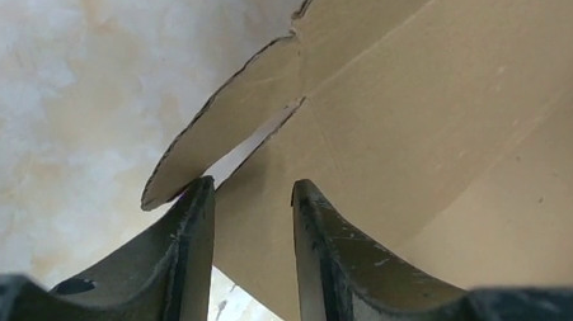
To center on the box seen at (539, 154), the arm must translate right.
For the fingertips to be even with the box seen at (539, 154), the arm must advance 0.150 meters.
